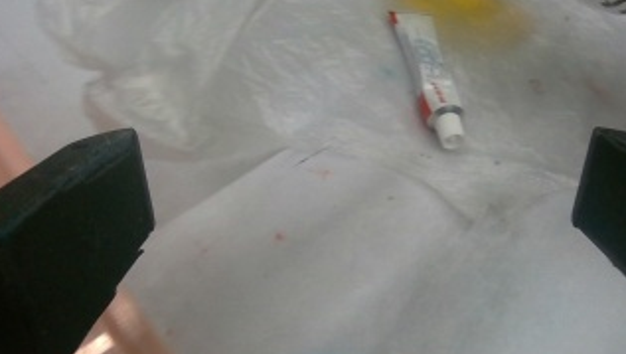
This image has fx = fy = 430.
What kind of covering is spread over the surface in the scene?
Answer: Thin, wrinkled, translucent plastic sheeting
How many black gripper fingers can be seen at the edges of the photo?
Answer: There are two black gripper fingers.
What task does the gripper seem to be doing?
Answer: Reaching for a small tube
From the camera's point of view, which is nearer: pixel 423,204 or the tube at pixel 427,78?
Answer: Pixel 423,204, it seems.
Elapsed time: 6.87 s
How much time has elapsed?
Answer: The elapsed time is 6.87 seconds.
